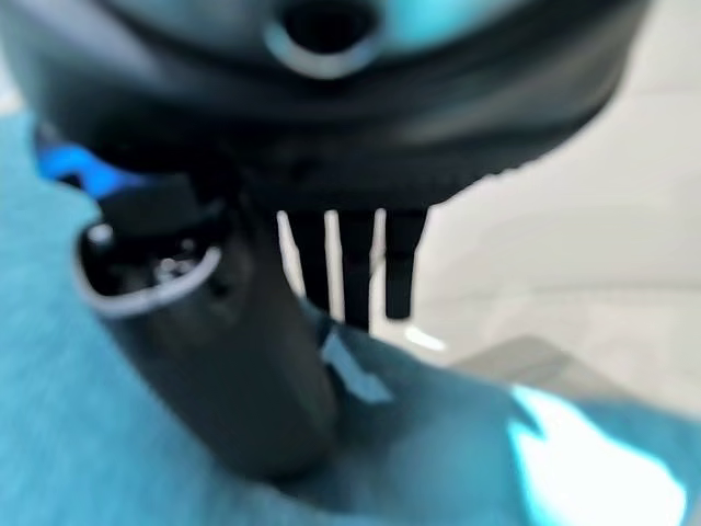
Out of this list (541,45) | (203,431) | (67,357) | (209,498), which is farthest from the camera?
(67,357)

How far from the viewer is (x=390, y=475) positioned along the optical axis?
10.1 centimetres

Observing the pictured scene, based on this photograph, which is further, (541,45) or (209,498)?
(209,498)

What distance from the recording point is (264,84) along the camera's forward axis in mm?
45

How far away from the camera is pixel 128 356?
61 mm

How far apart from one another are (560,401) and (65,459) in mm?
164

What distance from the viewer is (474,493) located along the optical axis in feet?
0.31

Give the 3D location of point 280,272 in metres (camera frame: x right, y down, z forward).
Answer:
(-0.015, 0.000, 0.072)

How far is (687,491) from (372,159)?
4.90 inches

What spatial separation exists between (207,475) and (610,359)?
21.8 centimetres

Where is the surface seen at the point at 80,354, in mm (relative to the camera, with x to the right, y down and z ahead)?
(-103, 31, 126)

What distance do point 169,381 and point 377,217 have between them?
3.04 inches

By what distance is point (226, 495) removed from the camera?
9.8 cm

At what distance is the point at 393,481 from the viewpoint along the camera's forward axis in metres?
0.10

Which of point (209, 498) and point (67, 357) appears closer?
point (209, 498)

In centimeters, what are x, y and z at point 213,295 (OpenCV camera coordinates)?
(-2.4, 0.4, 5.9)

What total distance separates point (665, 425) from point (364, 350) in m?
0.10

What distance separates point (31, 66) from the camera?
0.04 m

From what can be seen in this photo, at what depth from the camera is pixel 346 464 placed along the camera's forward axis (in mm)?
105

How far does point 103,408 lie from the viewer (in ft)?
0.38

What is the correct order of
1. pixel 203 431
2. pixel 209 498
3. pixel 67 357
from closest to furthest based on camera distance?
pixel 203 431 → pixel 209 498 → pixel 67 357

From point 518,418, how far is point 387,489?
1.82 inches

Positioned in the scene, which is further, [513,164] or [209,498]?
[209,498]
